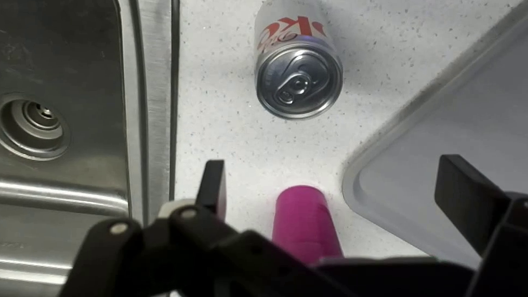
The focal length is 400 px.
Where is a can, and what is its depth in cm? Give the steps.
Pixel: (298, 60)
Edges: (256, 56), (337, 53)
Span in the image = sqrt((337 - 256)^2 + (56 - 53)^2) = 81 px
True span ≈ 4.8 cm
Depth = focal length * true span / span in the image = 400 * 4.8 / 81 = 23.7 cm
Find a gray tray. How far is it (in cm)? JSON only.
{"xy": [509, 112], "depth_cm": 37.7}
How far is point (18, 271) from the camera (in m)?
0.56
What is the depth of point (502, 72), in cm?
35.3
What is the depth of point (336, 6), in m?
0.32
